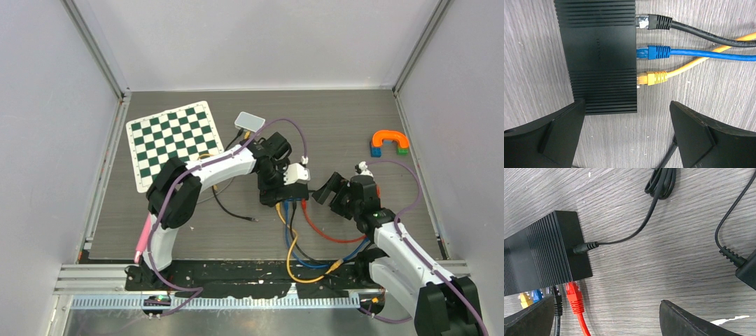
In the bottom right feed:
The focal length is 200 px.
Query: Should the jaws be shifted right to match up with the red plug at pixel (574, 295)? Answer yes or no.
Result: no
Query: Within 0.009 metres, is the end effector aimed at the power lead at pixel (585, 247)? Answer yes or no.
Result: no
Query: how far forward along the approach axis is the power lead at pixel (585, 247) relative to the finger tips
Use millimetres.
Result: about 55 millimetres
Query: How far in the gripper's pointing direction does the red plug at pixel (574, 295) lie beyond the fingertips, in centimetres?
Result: about 3.0 centimetres
